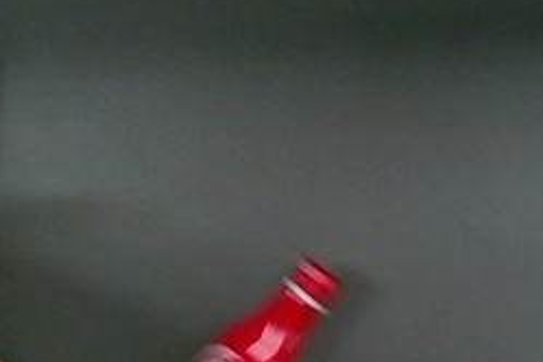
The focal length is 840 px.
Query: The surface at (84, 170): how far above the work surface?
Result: It's 0.0 cm up.
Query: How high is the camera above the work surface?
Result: The camera is at 54.2 cm.
